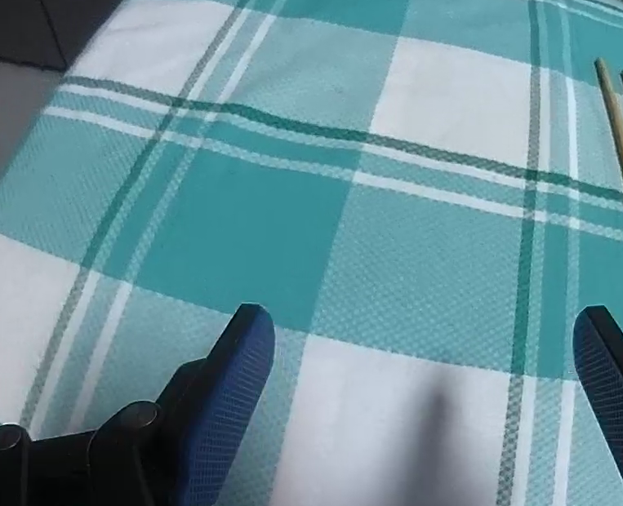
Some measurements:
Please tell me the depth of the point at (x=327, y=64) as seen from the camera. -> Its depth is about 24.8cm.
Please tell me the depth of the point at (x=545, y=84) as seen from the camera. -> Its depth is about 24.1cm.
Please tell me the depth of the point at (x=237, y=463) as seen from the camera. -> Its depth is about 16.3cm.
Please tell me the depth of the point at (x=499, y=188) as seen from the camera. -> Its depth is about 21.2cm.
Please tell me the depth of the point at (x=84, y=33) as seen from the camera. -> Its depth is about 109.5cm.
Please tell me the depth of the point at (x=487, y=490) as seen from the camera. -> Its depth is about 15.5cm.
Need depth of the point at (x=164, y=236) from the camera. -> 20.4cm from the camera.
